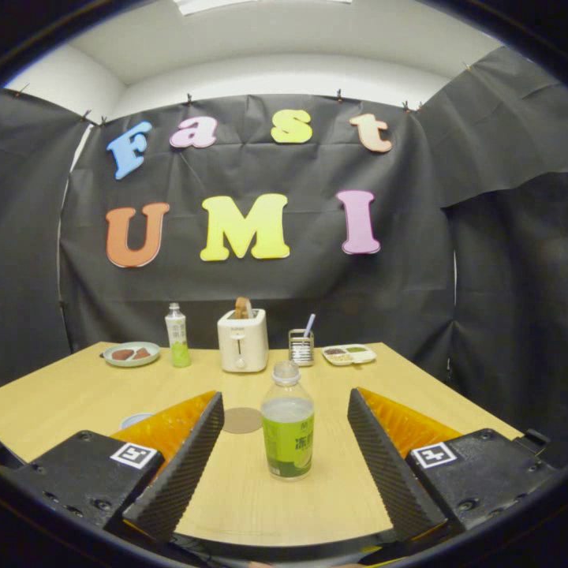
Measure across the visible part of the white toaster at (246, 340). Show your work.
True span: about 12.8 cm
Opposite edges: (219, 342), (268, 340)
Span in pixels = sqrt((268 - 219)^2 + (342 - 340)^2) = 49 px
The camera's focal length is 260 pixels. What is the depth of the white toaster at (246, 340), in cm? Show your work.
Depth = focal length * true span / span in pixels = 260 * 12.8 / 49 = 67.9 cm
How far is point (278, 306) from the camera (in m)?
0.932
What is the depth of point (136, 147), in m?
0.884
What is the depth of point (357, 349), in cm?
75.5
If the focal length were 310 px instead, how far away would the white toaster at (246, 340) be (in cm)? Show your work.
Depth = focal length * true span / span in pixels = 310 * 12.8 / 49 = 81.0 cm
